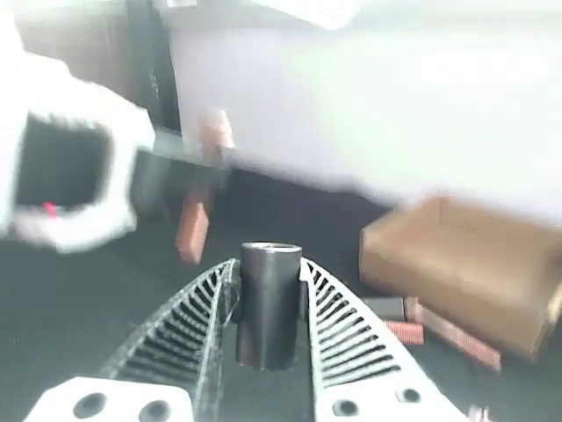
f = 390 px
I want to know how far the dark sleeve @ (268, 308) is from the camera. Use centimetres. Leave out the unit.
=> 12.6
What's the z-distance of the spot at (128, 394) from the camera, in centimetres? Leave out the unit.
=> 7.4
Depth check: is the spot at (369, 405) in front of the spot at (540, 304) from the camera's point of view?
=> yes
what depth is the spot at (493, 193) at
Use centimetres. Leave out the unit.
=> 44.5
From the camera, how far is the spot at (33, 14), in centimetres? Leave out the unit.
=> 55.1
